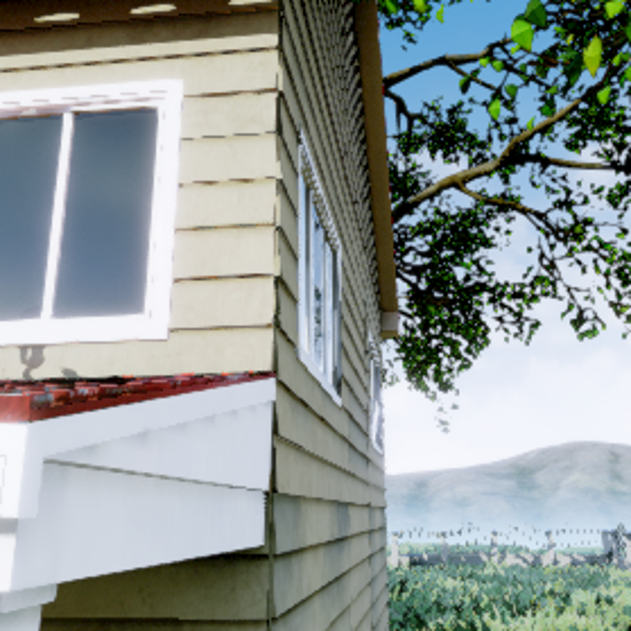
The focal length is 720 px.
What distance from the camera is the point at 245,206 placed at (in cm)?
355

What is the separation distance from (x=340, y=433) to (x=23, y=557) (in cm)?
434

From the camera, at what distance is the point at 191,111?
12.3ft

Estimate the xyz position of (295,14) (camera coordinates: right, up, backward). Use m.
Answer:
(-0.11, 1.79, -4.26)

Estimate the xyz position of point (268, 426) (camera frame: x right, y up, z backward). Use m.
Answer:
(-0.20, -0.48, -3.17)

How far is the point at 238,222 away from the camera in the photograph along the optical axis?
139 inches

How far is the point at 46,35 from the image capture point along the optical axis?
4015 mm

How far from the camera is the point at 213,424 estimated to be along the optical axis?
2373mm

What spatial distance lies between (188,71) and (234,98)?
0.31 metres

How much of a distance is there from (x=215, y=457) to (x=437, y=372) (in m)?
22.7

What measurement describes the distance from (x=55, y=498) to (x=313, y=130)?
12.4ft

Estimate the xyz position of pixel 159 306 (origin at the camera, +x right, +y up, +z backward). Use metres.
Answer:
(-0.74, 0.05, -3.47)

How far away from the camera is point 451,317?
2476 cm

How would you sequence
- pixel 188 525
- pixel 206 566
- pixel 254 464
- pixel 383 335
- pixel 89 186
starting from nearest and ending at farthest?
pixel 188 525 < pixel 254 464 < pixel 206 566 < pixel 89 186 < pixel 383 335

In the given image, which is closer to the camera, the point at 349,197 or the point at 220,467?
the point at 220,467

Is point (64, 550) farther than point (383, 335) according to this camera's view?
No

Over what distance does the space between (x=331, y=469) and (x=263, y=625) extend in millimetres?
2058

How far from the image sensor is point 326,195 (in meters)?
5.44

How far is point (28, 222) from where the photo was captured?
3.77 m

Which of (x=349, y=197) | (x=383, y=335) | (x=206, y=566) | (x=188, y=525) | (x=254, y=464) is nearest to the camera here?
(x=188, y=525)

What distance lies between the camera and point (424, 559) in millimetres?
43587

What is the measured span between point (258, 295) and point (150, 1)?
1832 mm

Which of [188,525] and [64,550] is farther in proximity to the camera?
[188,525]
